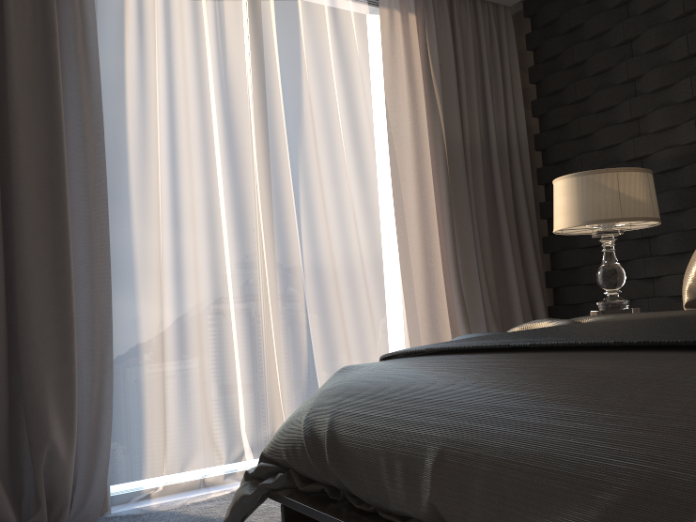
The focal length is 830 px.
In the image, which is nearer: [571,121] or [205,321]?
[205,321]

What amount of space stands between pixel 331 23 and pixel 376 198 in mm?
919

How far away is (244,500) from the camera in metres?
2.22

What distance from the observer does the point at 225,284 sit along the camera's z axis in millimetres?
3661

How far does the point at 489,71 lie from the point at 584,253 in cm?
120

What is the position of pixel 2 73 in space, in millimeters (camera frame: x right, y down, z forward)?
(-1294, -710, 3309)

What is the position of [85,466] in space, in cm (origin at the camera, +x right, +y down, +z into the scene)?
(-96, 76, 321)

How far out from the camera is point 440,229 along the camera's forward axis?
14.4 feet

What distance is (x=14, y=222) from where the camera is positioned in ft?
10.3

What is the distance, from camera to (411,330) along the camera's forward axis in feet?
13.9

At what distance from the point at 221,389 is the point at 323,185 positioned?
1095 mm

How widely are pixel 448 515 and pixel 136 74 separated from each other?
8.88 feet

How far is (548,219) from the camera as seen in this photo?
4.66 m

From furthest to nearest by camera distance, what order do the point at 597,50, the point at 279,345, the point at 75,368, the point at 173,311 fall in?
the point at 597,50 → the point at 279,345 → the point at 173,311 → the point at 75,368

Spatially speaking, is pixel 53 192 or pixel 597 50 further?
pixel 597 50

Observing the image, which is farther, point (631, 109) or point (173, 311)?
point (631, 109)

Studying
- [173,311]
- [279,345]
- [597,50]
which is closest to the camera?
[173,311]

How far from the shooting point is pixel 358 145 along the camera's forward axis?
13.8 ft

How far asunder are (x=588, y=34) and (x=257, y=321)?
228cm

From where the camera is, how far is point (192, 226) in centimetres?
364

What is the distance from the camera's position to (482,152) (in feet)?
15.3

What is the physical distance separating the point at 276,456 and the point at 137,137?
1.83m

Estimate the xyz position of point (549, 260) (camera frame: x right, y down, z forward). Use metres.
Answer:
(1.17, 0.00, 4.73)
